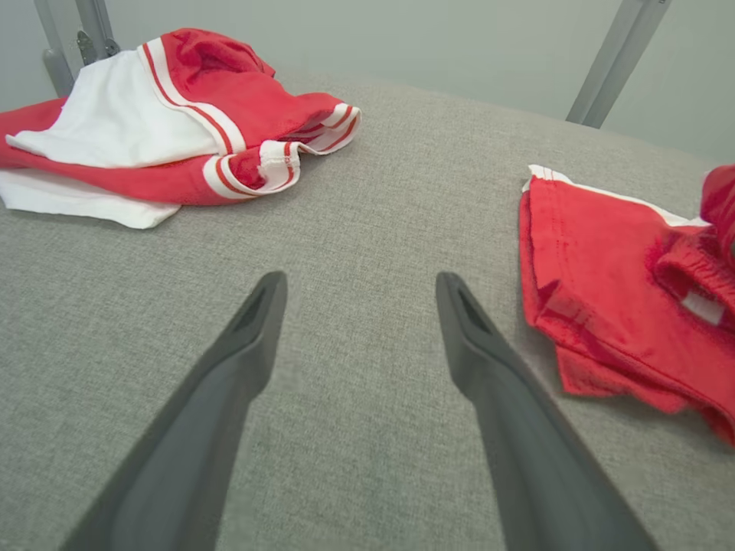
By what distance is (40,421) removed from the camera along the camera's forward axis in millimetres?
132

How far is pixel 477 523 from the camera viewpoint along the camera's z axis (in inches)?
5.14

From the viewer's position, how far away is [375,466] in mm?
138

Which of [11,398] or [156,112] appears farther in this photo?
[156,112]

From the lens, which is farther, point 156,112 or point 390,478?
point 156,112

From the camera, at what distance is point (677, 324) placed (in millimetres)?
174

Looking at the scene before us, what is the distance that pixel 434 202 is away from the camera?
9.19 inches

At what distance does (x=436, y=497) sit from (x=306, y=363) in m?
0.069

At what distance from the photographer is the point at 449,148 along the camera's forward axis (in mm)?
286

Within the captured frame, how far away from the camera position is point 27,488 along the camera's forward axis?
0.121 metres

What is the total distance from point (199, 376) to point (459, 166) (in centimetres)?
24.0

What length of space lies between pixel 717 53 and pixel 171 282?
839mm

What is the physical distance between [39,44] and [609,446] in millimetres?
897

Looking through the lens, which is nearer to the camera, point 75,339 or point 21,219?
point 75,339

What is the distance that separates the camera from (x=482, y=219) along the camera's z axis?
0.751ft

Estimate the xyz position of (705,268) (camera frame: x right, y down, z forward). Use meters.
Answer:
(0.157, -0.003, 0.175)

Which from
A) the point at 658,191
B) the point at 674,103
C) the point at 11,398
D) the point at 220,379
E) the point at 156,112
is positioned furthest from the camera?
the point at 674,103

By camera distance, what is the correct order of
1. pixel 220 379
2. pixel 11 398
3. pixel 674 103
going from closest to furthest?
pixel 220 379, pixel 11 398, pixel 674 103

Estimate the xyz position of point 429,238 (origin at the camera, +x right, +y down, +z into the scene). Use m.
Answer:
(0.035, -0.021, 0.212)

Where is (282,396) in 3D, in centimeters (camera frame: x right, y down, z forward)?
(-3.3, 4.8, 14.8)

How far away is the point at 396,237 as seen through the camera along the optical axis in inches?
8.21

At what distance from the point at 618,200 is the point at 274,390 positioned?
0.231 m

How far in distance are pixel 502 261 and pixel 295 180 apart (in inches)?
4.88
